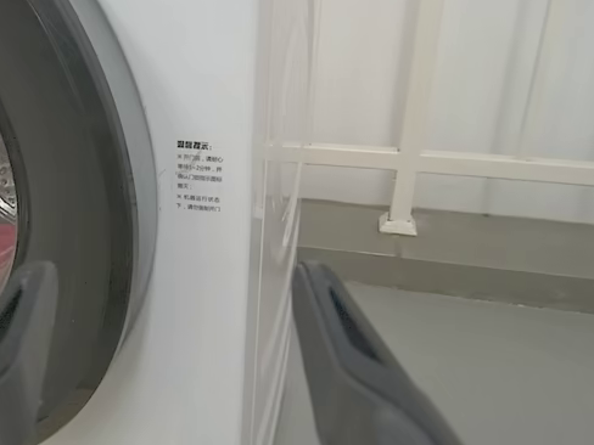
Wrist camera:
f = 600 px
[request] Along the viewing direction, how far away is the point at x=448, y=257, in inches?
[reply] 44.8 in
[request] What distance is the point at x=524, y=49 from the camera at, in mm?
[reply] 1167 mm
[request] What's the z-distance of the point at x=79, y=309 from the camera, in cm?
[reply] 35.6 cm
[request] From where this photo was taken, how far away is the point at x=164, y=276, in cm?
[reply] 39.6 cm
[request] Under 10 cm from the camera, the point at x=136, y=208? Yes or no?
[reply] no
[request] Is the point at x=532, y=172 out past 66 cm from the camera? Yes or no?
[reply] yes
